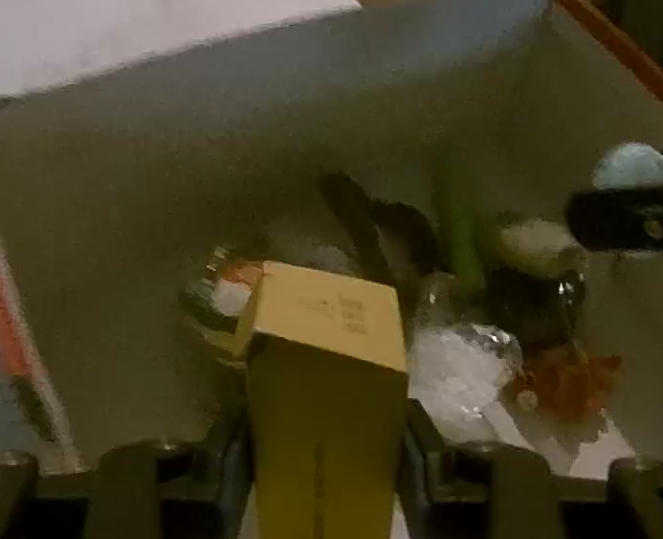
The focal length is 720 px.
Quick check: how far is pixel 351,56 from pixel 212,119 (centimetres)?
6.1 centimetres
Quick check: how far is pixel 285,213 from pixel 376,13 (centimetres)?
10.3 centimetres
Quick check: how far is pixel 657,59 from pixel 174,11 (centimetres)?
44.5 centimetres
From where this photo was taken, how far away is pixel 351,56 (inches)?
10.7 inches
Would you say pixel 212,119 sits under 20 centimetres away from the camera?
Nope
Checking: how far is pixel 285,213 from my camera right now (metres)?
0.323 metres
